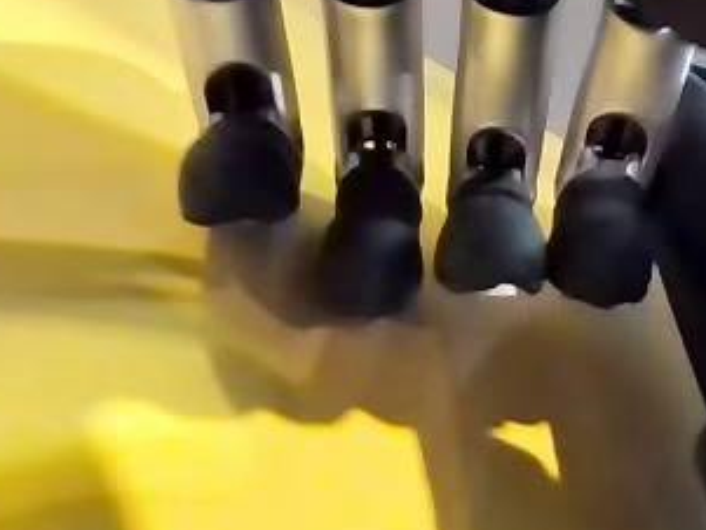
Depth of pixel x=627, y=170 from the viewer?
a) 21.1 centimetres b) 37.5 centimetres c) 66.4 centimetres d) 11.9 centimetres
d
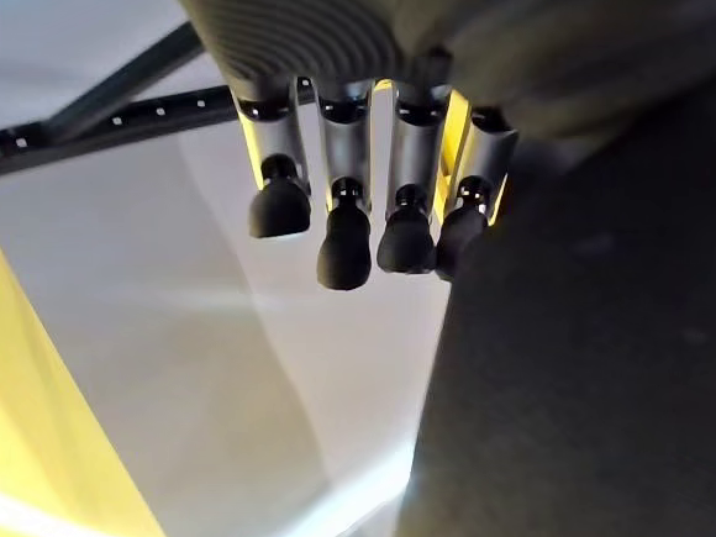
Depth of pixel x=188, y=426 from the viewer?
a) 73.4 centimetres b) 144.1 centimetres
a
